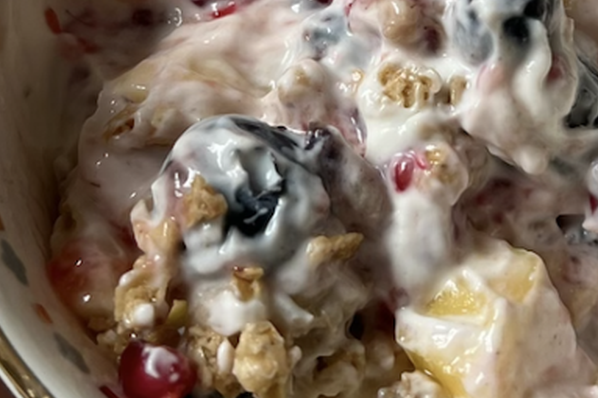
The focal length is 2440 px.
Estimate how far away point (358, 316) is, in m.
0.312
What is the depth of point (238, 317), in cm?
29.8
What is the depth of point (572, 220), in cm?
32.1
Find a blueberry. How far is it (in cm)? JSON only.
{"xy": [252, 189], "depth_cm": 30.0}
